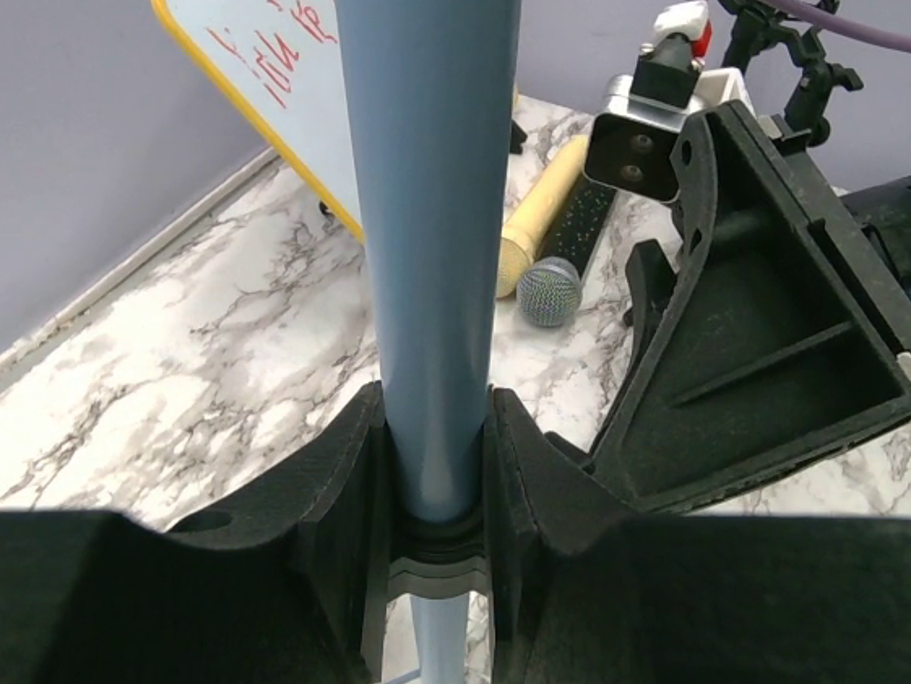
Q1. If this photo were printed mirror-reversed across a two-page spread, which page would the whiteboard located at (x=246, y=2) be on, left or right?
A: right
B: left
A1. A

Q2. If I rotate the picture 90 degrees clockwise, is the gripper above or below the cream microphone located at (x=535, y=213)?
A: below
B: above
A2. B

